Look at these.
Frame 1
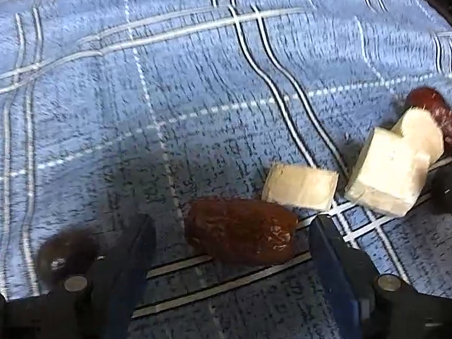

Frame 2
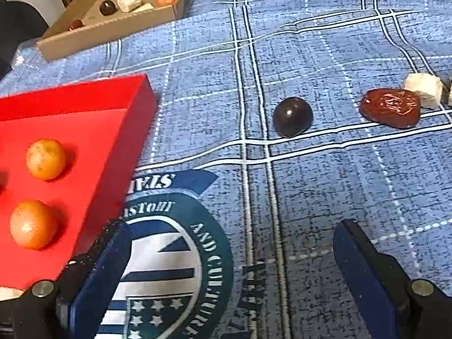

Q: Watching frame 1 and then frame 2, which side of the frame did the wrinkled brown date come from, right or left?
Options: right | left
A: left
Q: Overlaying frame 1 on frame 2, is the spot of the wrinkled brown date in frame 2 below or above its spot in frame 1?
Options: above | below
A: above
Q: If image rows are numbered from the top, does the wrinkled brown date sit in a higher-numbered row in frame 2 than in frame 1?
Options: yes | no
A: no
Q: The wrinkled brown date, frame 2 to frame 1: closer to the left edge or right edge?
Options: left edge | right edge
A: left edge
